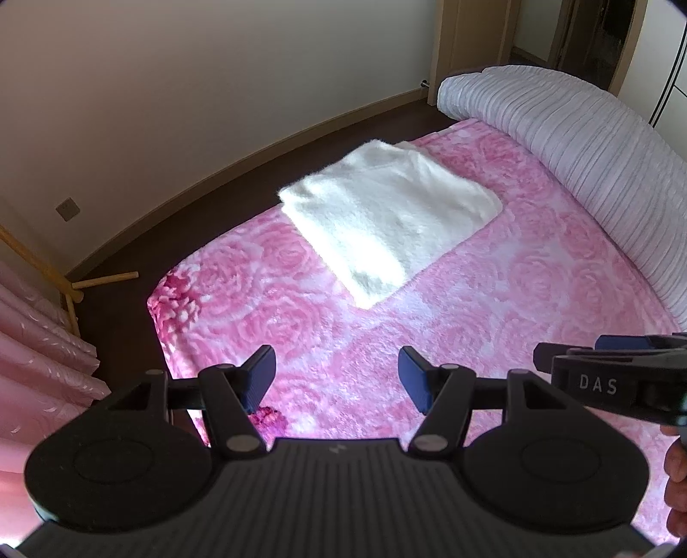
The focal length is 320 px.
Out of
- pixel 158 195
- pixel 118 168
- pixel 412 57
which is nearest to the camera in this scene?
pixel 118 168

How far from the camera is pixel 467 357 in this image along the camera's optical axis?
1.400ft

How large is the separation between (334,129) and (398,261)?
3.974ft

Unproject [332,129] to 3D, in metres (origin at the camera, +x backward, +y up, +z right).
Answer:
(-1.436, 0.704, -0.013)

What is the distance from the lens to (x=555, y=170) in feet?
1.829

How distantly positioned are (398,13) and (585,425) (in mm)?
1585

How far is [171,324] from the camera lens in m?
0.452

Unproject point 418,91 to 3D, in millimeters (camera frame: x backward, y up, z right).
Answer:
(-1535, 1033, 470)

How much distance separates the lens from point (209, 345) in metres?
0.438

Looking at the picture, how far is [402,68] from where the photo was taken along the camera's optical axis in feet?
4.427

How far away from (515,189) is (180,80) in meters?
1.046

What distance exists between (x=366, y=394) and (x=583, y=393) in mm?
311

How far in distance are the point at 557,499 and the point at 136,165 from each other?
1.283 meters

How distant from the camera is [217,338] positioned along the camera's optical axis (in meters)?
0.444

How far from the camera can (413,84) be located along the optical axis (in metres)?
1.475

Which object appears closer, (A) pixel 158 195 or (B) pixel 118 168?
(B) pixel 118 168

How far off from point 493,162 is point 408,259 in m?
0.345

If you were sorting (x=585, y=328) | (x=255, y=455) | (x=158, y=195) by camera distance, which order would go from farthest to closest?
(x=158, y=195), (x=585, y=328), (x=255, y=455)

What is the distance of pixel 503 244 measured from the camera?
0.491 meters

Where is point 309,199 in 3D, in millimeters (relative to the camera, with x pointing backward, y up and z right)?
(-505, 121, -42)

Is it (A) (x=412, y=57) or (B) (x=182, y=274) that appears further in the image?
(A) (x=412, y=57)

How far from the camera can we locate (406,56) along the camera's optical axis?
1.287 metres

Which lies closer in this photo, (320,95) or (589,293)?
(589,293)
